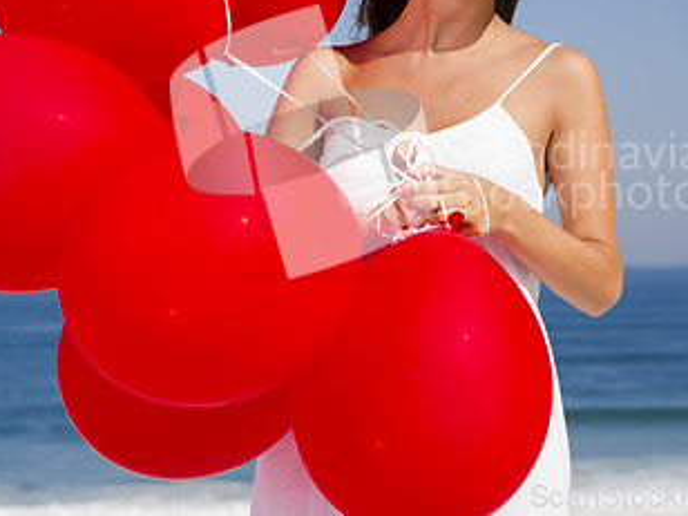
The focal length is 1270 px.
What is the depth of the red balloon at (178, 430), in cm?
209.0
